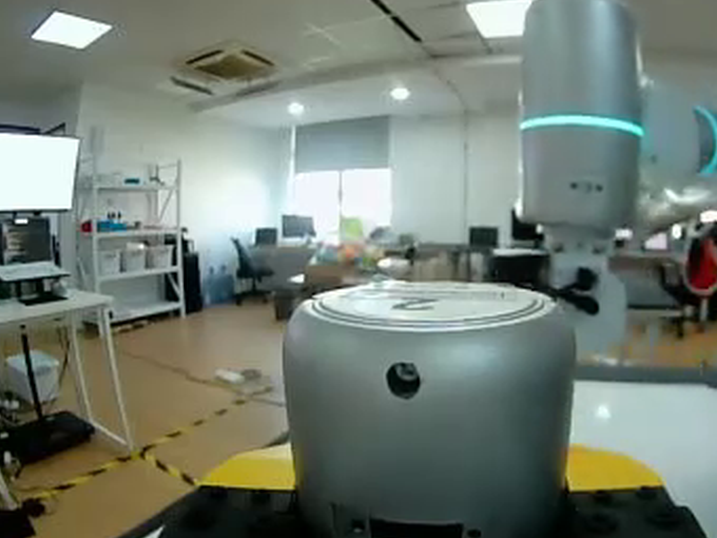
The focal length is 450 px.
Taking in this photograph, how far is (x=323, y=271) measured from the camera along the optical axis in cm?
240.8

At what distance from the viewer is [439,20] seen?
3067mm

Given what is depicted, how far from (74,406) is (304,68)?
3.706 metres

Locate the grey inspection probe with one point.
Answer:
[427,433]

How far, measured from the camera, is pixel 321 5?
9.406 ft

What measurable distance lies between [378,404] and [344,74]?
464.6 cm

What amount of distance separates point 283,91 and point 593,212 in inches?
191.79

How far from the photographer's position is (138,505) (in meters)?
1.433

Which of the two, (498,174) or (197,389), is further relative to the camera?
(498,174)

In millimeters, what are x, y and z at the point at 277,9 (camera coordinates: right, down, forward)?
(-682, -1903, 2903)

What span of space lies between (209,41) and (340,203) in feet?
8.945

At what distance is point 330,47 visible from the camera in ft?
12.166

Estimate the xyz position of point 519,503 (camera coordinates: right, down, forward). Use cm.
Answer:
(2.6, 4.0, 6.5)

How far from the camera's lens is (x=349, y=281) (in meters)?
2.309

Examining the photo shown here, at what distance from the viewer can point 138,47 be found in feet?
10.847

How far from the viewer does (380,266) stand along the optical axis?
2.592 meters

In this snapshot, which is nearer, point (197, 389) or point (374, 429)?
point (374, 429)

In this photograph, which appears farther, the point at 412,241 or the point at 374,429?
the point at 412,241
